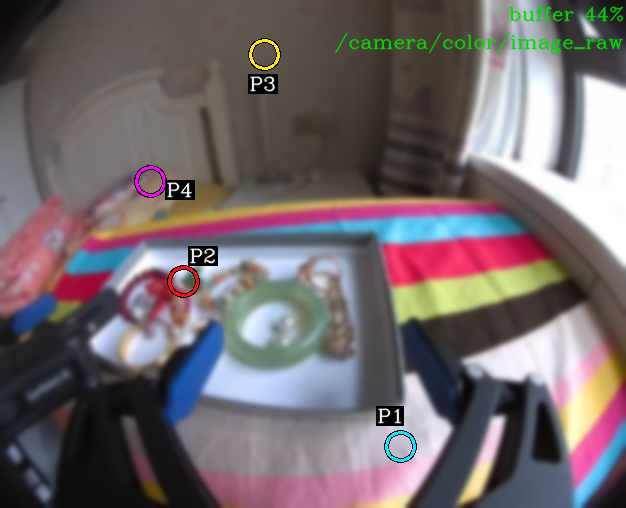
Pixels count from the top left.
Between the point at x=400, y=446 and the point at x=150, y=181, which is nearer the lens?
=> point at x=400, y=446
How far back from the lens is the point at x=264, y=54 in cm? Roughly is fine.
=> 69
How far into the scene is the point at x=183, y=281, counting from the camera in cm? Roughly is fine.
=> 22
